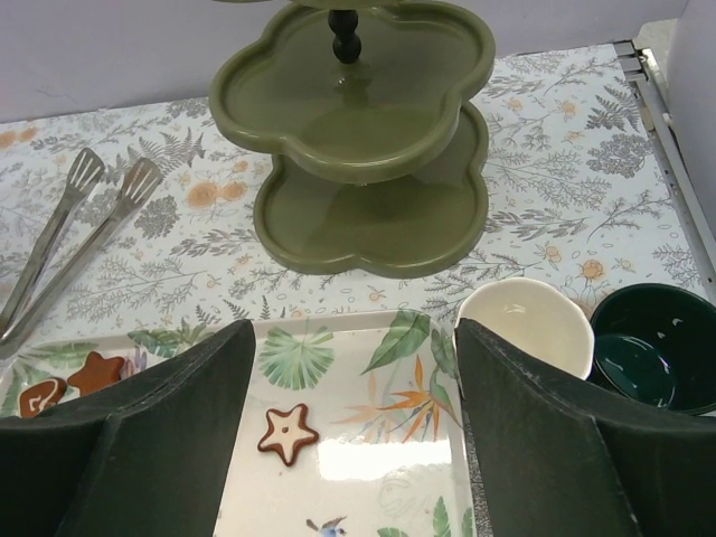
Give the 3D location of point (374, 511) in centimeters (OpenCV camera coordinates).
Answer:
(1.2, 18.2, 33.3)

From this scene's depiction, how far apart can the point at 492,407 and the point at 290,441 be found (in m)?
0.283

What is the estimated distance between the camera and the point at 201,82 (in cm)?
60.9

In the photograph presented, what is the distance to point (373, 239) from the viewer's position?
450mm

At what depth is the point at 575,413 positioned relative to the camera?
71 millimetres

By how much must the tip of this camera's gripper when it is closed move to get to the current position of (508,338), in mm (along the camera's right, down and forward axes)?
(102, 24, 144)

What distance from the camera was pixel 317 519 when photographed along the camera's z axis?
1.103 feet

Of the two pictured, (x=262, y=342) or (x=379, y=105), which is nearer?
(x=379, y=105)

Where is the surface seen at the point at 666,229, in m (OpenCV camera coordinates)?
(0.286, -0.040, 0.404)

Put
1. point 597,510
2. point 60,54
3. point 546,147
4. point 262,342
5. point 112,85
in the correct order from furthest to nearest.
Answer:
point 112,85
point 60,54
point 546,147
point 262,342
point 597,510

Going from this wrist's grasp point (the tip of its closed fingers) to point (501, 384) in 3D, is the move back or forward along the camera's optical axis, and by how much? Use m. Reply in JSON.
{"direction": "back", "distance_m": 0.046}

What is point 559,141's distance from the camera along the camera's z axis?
47.4 cm

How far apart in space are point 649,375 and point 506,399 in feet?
1.015

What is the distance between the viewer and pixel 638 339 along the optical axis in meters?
0.347

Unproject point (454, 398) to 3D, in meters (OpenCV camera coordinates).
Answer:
(0.078, 0.102, 0.357)

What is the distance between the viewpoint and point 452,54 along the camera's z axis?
37.1 centimetres

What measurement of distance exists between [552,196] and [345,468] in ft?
1.068

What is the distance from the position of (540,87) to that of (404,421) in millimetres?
415

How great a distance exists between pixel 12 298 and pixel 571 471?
0.618 meters

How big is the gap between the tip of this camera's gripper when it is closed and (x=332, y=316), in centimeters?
26.1

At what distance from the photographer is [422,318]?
393mm

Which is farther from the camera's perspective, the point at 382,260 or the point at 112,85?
the point at 112,85

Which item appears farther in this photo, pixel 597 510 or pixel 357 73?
pixel 357 73

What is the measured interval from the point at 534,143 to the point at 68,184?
59.2 cm

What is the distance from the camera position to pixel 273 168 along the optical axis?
512 millimetres

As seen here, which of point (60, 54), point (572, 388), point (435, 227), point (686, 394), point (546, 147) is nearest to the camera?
point (572, 388)

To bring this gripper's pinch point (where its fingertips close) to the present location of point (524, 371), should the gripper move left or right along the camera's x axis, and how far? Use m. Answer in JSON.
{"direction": "right", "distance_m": 0.038}
